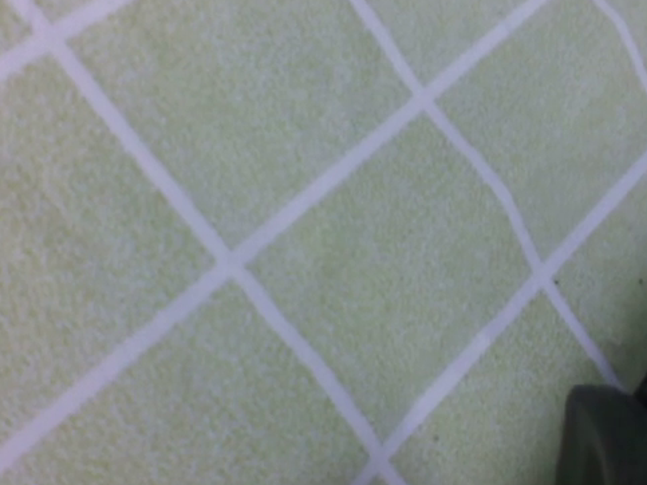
How far is point (551, 36) beyond point (568, 470) as seen from the camera, in m? Just the number.
0.041

Where along the depth axis is point (198, 6), counting from the camera, in m? Just the number.
0.121

If I'm looking through this camera, how far away is point (532, 478), in m? Just the number.
0.134

Depth estimate for point (373, 0), please. Report lengths in m. Just the number.
0.135

what depth is point (310, 197) at
Report lengths in m. Just the number.
0.124

